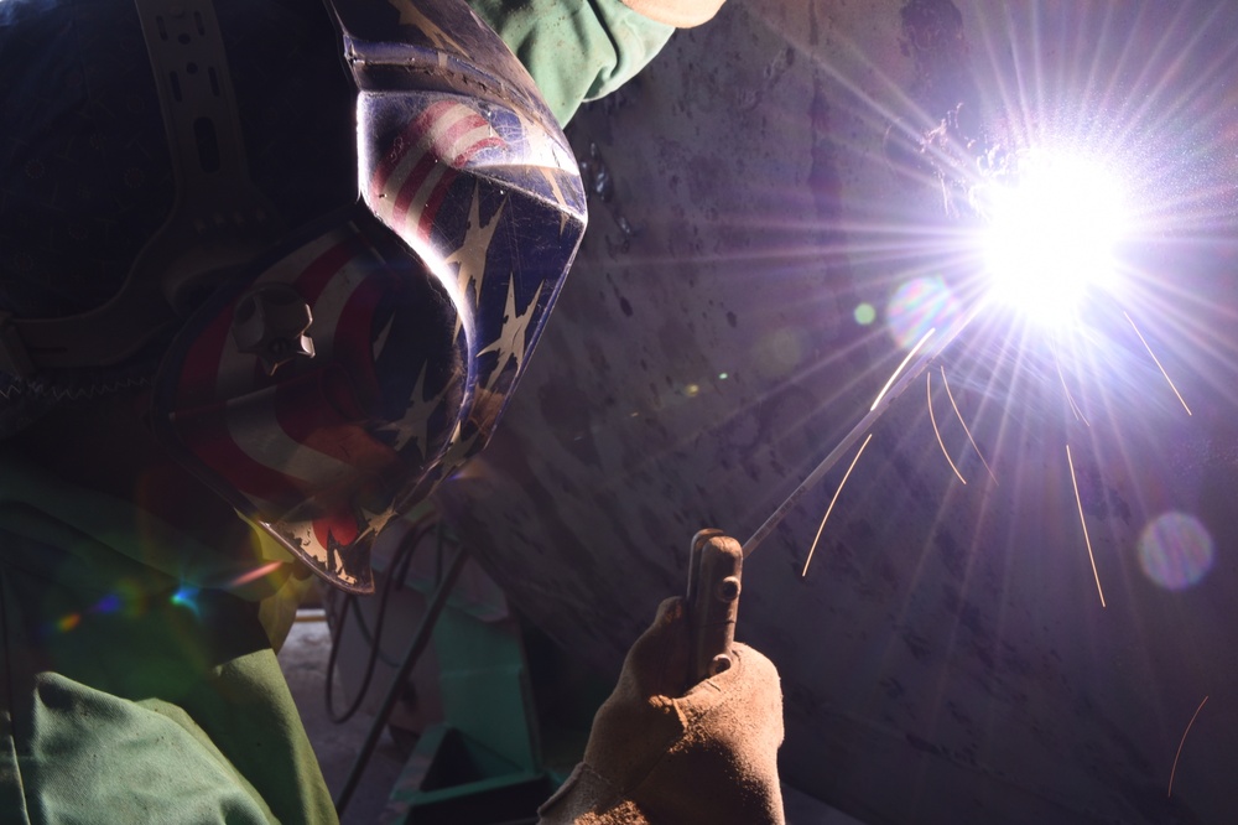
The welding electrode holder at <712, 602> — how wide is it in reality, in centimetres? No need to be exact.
3

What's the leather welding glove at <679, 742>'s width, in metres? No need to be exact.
0.11

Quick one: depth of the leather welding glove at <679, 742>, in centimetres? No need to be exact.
90

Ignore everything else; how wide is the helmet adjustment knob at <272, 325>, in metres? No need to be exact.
0.04

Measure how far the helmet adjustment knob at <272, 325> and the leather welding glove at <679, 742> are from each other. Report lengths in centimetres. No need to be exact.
32

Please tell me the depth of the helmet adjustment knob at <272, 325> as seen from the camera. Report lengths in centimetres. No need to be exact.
86

